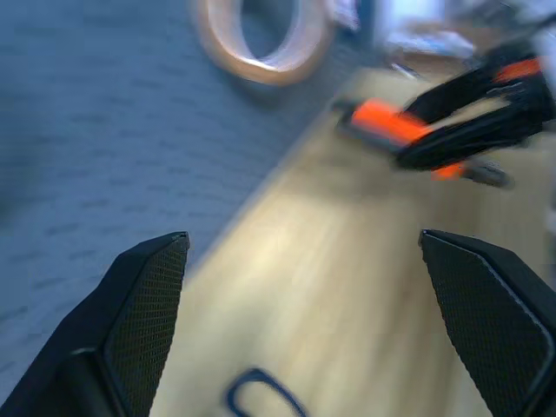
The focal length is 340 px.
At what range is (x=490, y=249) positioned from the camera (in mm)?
79

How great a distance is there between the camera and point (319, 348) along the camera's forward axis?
10.44 inches

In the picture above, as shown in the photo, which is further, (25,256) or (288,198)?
(288,198)

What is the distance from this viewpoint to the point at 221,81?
0.276 meters

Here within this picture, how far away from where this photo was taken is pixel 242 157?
0.337 meters

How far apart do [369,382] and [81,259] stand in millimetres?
215

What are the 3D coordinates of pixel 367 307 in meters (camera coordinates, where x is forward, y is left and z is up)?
(0.286, -0.075, -0.082)

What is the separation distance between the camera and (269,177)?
38.9cm

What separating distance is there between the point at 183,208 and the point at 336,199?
0.555 feet

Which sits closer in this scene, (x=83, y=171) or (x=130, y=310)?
(x=130, y=310)

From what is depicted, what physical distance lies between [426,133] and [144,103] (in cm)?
19.8

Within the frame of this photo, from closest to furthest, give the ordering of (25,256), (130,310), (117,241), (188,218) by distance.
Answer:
1. (130,310)
2. (25,256)
3. (117,241)
4. (188,218)

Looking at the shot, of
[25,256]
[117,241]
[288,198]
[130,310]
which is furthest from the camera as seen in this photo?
[288,198]

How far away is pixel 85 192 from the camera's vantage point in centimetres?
21.1

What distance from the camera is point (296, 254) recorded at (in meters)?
0.332

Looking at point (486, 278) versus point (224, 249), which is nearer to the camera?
point (486, 278)

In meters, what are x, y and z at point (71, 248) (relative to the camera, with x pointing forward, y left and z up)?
(0.214, 0.130, -0.025)

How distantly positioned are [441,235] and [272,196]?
299 millimetres

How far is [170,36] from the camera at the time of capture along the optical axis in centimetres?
22.7

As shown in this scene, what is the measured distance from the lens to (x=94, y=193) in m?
0.216

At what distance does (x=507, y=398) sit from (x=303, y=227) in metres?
0.289

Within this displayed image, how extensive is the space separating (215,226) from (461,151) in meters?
0.218

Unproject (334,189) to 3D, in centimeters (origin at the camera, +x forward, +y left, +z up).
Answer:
(38.8, -6.4, 2.3)
